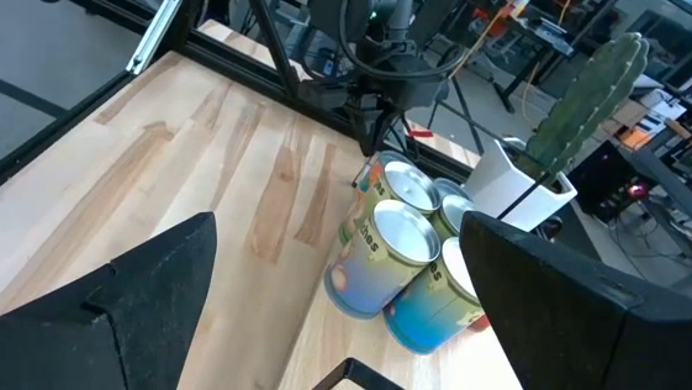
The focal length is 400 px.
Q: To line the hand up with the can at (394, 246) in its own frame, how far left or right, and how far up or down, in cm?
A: right 5.8 cm, down 12.1 cm
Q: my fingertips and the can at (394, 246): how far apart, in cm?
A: 23.4 cm
